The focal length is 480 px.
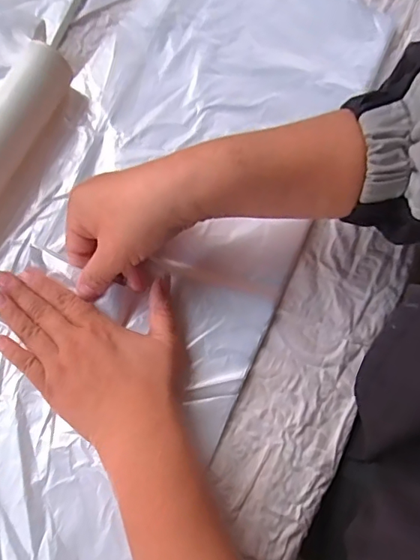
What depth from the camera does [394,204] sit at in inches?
12.09

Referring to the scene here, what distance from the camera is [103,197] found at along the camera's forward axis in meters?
0.300

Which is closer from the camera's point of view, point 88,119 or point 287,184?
point 287,184

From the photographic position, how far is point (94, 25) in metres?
0.412

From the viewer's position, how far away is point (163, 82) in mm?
397

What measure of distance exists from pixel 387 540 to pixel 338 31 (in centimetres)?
36.9

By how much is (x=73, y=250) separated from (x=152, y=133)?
4.57 inches

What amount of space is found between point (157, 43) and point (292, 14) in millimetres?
110

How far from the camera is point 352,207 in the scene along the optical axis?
0.313 m

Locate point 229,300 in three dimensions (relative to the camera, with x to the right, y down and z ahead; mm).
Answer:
(13, 16, 352)

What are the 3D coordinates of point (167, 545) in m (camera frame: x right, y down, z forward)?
(-0.023, 0.143, 0.247)

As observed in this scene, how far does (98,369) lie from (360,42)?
0.327 meters

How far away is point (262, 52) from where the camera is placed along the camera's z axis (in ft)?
1.345

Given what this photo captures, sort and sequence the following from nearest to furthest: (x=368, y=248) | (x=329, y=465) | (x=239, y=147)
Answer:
(x=239, y=147) < (x=329, y=465) < (x=368, y=248)

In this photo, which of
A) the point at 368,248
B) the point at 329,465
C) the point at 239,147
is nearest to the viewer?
the point at 239,147

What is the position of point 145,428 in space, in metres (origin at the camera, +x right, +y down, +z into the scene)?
(-0.039, 0.088, 0.275)

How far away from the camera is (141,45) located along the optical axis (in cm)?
40.4

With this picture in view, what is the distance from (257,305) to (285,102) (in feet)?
0.548

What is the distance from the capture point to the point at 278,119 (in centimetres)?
40.4

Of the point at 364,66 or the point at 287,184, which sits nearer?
the point at 287,184

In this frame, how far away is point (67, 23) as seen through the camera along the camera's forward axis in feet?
1.343

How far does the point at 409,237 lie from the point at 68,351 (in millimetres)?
227

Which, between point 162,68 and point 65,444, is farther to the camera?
point 162,68
